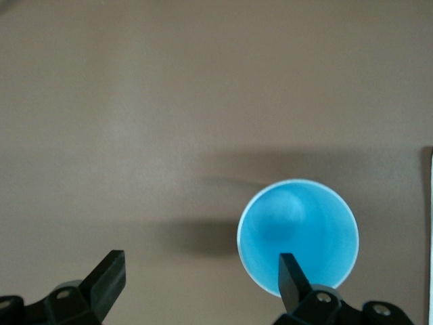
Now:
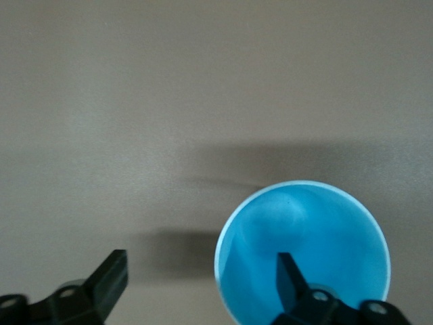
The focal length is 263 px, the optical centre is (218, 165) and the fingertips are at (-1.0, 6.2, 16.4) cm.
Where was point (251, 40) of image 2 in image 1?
[261, 69]
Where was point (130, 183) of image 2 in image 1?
[163, 181]
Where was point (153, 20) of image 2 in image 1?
[183, 51]
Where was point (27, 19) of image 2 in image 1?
[82, 48]
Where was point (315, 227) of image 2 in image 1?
[310, 217]
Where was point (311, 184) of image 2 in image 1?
[307, 183]
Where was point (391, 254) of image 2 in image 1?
[368, 241]
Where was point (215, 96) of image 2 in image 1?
[232, 112]
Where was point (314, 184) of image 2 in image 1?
[309, 183]
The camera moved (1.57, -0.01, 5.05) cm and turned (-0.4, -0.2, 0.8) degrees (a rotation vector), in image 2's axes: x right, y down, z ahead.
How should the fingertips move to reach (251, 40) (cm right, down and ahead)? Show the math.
Same point in image 1: (261, 69)
Lens distortion: small
Without the rotation = (261, 69) rotated by (0.4, 0.2, -0.8) degrees = (261, 66)
Parallax in y = 66 - 40 = 26 px
Pixels from centre = 66 - 165 = -99 px
Depth = (focal length × move down - pixels from centre × move ahead) / parallax = (263 × (-0.01) - (-99) × 5.05) / 26 = (-2.63 - (-499.95)) / 26 = 497.32 / 26 = 19.1 cm
Right of the camera = (x - centre x) × depth / focal length = (251 - 218) × 19.1 / 263 = 2.4 cm
Down from the camera = (y - centre y) × depth / focal length = (40 - 165) × 19.1 / 263 = -9.1 cm
Offset = (right, down, depth) - fingertips = (2.4, -9.1, 19.1) - (-1.0, 6.2, 16.4) = (3.4, -15.3, 2.7) cm
Between the fingers? no
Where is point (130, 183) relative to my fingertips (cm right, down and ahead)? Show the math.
Same point in image 1: (163, 181)
Lens distortion: small
Without the rotation = (163, 181) rotated by (0.4, 0.2, -0.8) degrees = (164, 180)
Parallax in x = 164 - 130 = 34 px
Pixels from centre = 164 - 218 = -54 px
Depth = (focal length × move right - pixels from centre × move ahead) / parallax = (263 × 1.57 - (-54) × 5.05) / 34 = (412.91 - (-272.7)) / 34 = 685.61 / 34 = 20.2 cm
Right of the camera = (x - centre x) × depth / focal length = (130 - 218) × 20.2 / 263 = -6.8 cm
Down from the camera = (y - centre y) × depth / focal length = (183 - 165) × 20.2 / 263 = 1.4 cm
Offset = (right, down, depth) - fingertips = (-6.8, 1.4, 20.2) - (-1.0, 6.2, 16.4) = (-5.8, -4.8, 3.8) cm
Between the fingers? no
